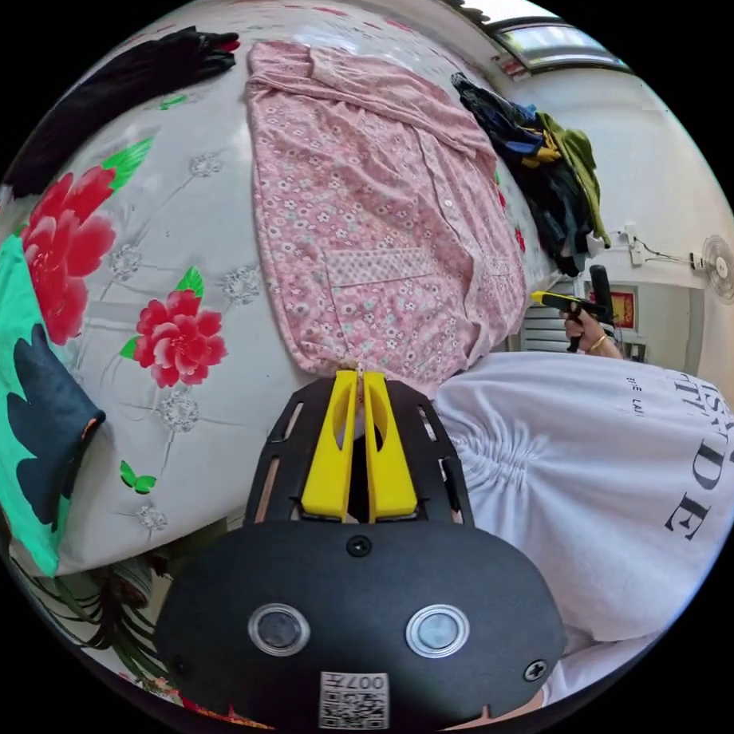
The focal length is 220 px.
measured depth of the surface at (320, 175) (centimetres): 23.5
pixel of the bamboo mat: not in the image
